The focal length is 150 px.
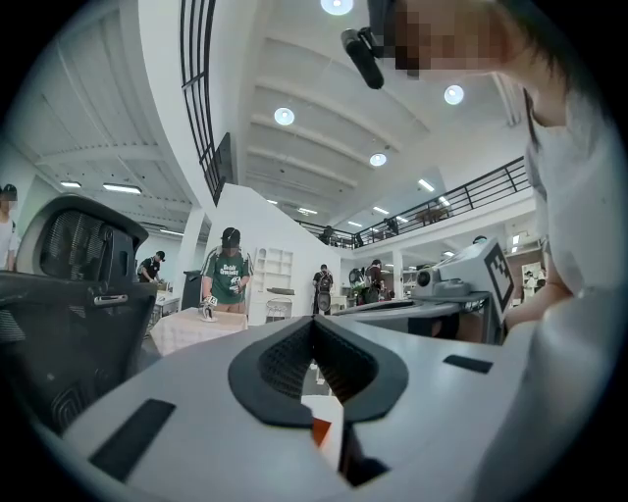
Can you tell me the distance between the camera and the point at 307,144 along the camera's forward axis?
13.483 feet

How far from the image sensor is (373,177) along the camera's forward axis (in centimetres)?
520.0

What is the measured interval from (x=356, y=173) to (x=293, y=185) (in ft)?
8.190

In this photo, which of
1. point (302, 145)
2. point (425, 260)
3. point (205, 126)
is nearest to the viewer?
point (205, 126)

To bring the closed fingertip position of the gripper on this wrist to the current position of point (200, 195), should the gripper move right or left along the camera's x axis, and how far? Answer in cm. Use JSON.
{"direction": "left", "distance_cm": 210.4}

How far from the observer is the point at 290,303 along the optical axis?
3378 millimetres

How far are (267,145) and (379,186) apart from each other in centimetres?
425.5

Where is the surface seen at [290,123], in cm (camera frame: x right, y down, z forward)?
(-53.3, -330.5, 324.9)

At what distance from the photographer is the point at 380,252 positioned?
16.894 feet

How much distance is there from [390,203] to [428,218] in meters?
1.757

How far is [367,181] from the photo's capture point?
544.1cm

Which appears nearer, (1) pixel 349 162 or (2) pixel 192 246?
(2) pixel 192 246

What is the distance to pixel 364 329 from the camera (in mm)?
78

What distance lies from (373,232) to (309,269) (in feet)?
11.777

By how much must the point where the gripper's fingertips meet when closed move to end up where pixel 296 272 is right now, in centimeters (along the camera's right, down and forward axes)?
(-38.0, 62.3, 372.5)

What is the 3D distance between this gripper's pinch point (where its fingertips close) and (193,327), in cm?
117.5

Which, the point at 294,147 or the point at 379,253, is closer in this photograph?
the point at 294,147

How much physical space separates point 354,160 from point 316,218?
299.9cm

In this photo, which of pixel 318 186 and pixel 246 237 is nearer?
pixel 246 237

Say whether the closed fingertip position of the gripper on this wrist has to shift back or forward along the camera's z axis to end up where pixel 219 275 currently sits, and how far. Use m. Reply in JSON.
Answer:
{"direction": "forward", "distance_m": 1.235}

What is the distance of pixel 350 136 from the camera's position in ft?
12.263

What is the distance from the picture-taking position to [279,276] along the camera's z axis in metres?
3.598

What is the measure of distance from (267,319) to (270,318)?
0.073 metres

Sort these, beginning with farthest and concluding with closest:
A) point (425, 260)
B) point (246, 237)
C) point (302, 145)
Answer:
point (425, 260), point (302, 145), point (246, 237)

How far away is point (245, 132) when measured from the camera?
349.7cm

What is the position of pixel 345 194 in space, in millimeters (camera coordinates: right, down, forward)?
(1534, -2286, 6197)

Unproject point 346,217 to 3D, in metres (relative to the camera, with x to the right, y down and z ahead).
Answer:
(1.574, -1.290, 6.305)
